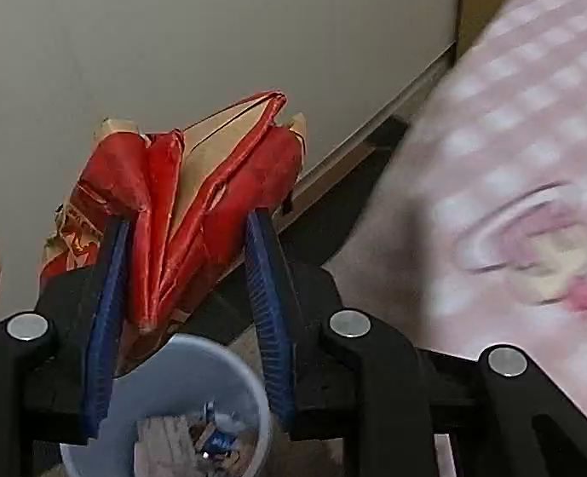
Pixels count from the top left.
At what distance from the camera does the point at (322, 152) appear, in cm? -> 104.2 cm
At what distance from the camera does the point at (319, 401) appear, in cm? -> 7.2 cm
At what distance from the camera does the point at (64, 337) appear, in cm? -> 7.7 cm
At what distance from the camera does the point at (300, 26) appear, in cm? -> 77.5 cm
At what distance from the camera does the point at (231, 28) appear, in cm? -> 67.1 cm
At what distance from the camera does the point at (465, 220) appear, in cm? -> 17.9 cm
